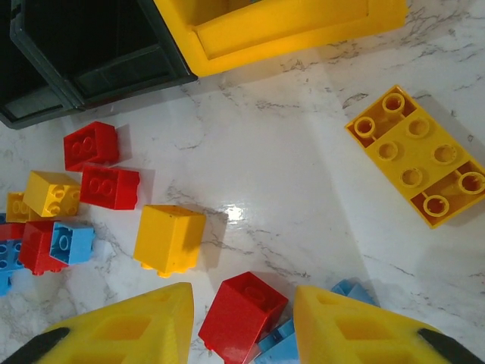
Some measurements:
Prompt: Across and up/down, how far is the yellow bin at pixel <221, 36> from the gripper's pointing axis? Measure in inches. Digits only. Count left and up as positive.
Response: (0.5, 3.1)

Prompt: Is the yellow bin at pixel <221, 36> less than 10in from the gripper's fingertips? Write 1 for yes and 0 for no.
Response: 1

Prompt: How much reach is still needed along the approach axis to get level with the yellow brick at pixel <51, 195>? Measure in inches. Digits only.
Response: 6.5

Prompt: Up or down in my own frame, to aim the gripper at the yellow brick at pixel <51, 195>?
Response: down

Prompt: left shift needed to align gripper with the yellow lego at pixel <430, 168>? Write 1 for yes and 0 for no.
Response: 0

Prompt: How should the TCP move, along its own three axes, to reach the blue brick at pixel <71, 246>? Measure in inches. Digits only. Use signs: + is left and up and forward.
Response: (5.8, -3.2, 5.4)

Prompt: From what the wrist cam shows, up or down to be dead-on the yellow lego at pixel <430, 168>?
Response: up

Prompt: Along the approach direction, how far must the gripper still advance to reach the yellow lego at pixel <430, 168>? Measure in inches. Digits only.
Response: 2.2

